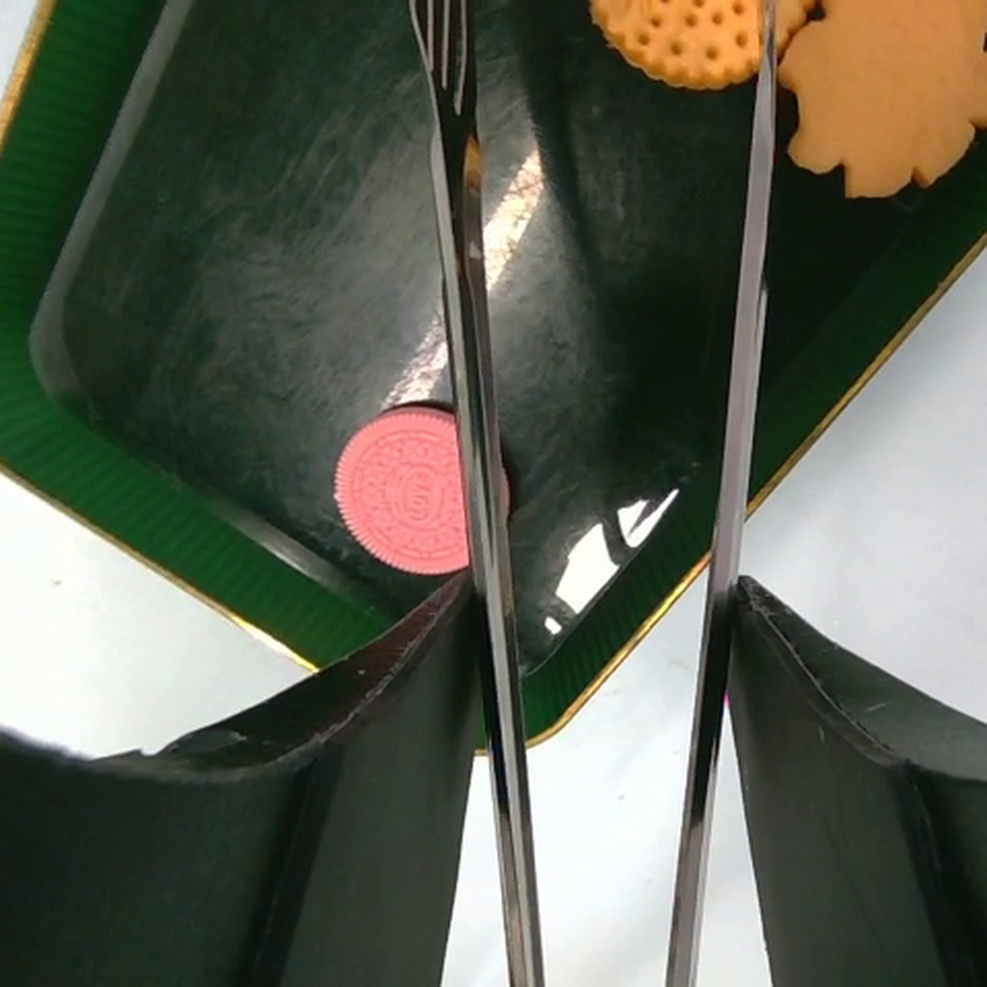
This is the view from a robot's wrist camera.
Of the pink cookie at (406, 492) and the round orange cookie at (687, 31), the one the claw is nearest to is the pink cookie.
